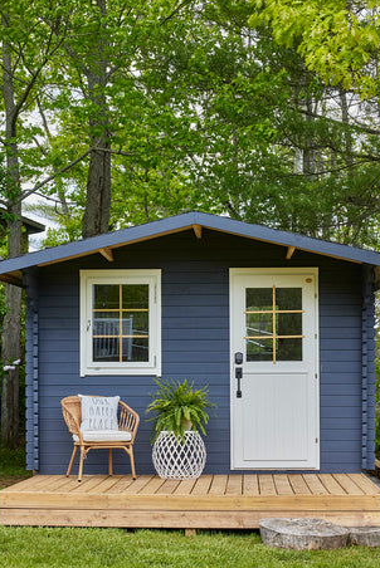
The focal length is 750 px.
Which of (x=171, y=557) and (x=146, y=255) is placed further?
(x=146, y=255)

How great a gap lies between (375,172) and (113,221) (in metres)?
8.22

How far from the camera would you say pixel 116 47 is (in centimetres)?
1017

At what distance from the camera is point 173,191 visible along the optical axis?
13.9 metres

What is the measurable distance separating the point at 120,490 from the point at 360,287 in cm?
279

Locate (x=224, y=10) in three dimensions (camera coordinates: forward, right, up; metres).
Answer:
(10.56, 0.49, 3.83)

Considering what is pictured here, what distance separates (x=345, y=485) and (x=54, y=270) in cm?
319

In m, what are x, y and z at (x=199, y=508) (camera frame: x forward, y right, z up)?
(5.56, 0.07, -1.68)

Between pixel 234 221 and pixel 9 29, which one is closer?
pixel 234 221

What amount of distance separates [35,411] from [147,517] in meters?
1.74

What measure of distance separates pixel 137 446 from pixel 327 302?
217 cm

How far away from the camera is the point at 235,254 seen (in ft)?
22.5

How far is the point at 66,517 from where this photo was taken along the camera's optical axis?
5.66 m

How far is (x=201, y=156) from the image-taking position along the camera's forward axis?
483 inches

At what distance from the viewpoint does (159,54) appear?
10.9 metres

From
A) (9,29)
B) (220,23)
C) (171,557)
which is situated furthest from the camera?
(220,23)

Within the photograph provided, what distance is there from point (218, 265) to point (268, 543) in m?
2.64

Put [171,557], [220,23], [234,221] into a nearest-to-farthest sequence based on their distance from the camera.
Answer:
[171,557] < [234,221] < [220,23]

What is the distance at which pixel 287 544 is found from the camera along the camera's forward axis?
16.5 feet

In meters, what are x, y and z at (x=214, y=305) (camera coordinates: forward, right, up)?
(6.85, 0.23, -0.20)

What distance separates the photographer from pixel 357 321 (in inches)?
265

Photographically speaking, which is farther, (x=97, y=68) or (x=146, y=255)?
(x=97, y=68)

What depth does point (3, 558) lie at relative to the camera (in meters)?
4.78
